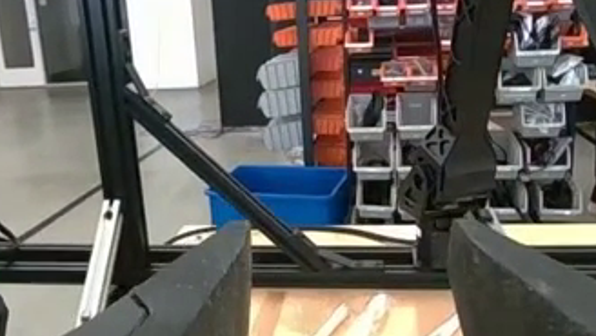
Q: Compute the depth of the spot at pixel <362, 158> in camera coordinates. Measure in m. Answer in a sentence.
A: The estimated depth of the spot at pixel <362, 158> from the camera is 2.316 m.
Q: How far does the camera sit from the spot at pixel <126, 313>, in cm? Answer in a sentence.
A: The estimated depth of the spot at pixel <126, 313> from the camera is 6.9 cm.
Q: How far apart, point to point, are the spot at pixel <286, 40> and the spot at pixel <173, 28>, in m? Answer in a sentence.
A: In the real scene, the spot at pixel <286, 40> and the spot at pixel <173, 28> are separated by 2.883 m, point to point.
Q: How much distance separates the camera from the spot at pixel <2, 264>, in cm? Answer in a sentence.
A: The camera is separated from the spot at pixel <2, 264> by 73.5 cm.
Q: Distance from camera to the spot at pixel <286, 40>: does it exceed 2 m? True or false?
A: True
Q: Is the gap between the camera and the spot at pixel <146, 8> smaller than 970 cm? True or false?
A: True
